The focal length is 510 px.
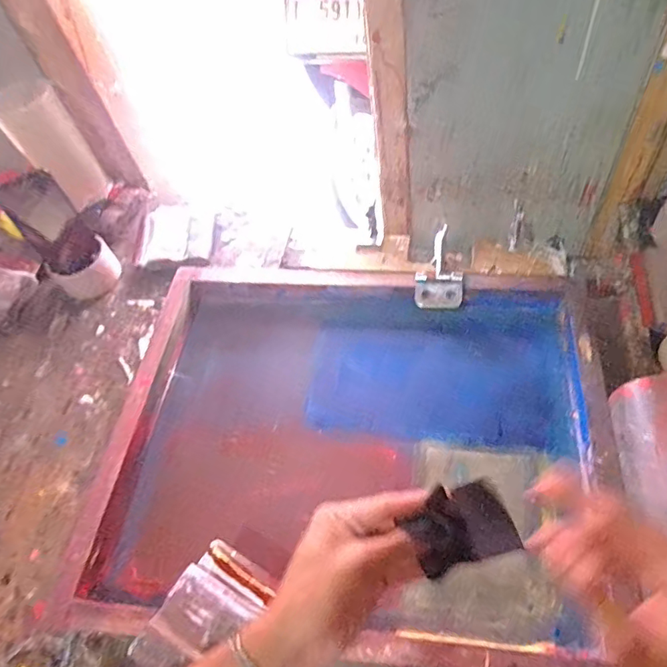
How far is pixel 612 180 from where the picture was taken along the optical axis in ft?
2.376

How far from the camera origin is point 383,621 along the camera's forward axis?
47.5 cm

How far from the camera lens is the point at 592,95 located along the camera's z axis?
2.103ft

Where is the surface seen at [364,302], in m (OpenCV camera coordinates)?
(0.045, -0.040, 0.686)

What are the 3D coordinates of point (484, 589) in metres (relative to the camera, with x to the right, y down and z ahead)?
(0.150, 0.253, 0.471)

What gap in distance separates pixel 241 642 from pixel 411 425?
1.103 ft

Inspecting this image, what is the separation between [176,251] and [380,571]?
62.1 cm

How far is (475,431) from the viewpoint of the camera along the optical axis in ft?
1.891

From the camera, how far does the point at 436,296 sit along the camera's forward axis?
2.111 feet

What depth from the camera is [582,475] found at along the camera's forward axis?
1.683 ft

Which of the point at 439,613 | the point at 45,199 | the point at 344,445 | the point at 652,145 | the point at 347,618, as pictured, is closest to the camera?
the point at 347,618

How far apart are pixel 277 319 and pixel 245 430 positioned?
160 mm

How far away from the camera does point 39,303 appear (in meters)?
0.806

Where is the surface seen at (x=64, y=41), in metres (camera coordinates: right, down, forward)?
(-0.351, -0.384, 0.747)

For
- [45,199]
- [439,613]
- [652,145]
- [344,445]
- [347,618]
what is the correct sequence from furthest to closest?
[45,199] > [652,145] > [344,445] > [439,613] > [347,618]

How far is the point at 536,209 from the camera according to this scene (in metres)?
0.786

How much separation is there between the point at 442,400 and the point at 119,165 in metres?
0.650

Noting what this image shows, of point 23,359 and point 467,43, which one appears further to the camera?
point 23,359

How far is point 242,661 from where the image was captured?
0.986 ft

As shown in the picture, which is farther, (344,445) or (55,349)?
(55,349)

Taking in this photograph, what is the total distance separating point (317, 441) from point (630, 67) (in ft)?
1.939

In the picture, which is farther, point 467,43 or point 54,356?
point 54,356

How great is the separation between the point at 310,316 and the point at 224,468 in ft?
0.737
